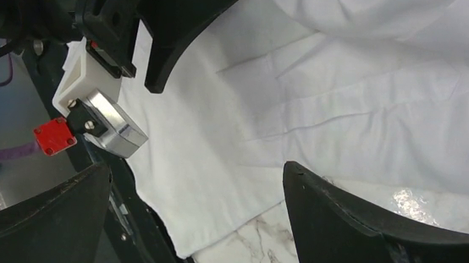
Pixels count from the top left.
hmm, the fabric at (339, 71)... left of my hand or right?
Answer:
Right
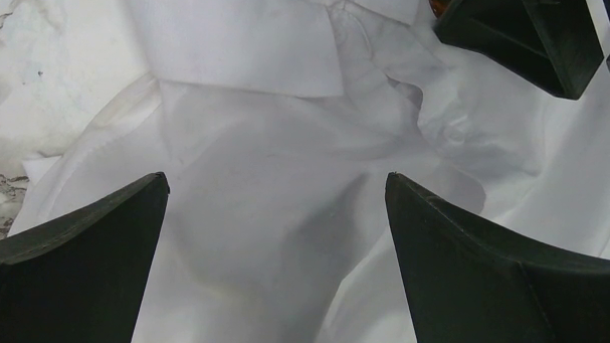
hmm, the garment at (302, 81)... left of my hand or right?
Answer:
Right
